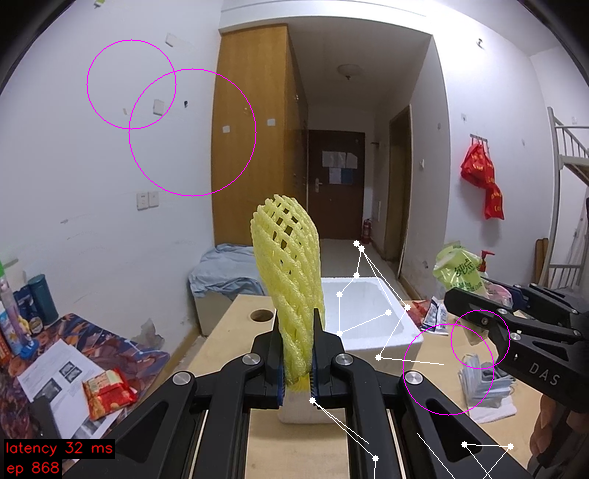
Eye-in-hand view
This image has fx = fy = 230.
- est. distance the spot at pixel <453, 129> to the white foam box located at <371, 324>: 1.75 metres
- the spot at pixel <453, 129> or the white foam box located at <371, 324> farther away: The spot at pixel <453, 129>
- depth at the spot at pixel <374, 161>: 3.62 metres
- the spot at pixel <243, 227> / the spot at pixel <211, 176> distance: 0.50 metres
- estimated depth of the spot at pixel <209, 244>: 1.73 metres
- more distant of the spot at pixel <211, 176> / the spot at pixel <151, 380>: The spot at pixel <211, 176>
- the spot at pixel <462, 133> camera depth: 1.20 metres
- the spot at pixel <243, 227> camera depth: 1.76 metres
